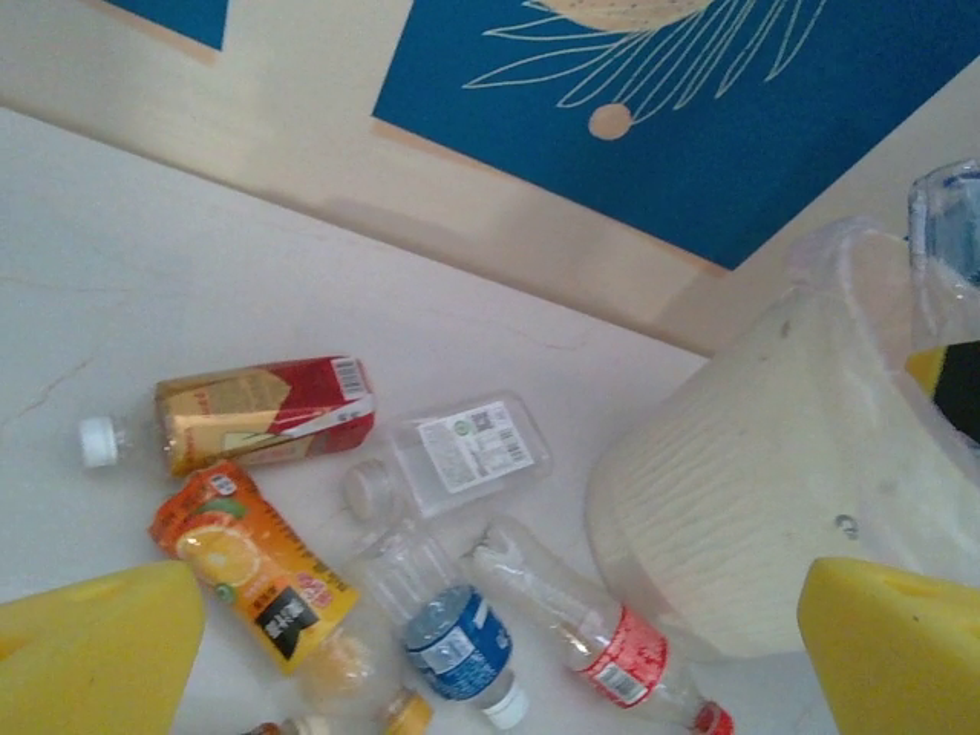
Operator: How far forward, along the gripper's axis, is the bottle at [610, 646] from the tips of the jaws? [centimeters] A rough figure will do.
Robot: 23 cm
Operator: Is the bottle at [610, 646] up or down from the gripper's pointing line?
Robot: down
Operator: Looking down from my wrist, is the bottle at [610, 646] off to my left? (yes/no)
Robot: no
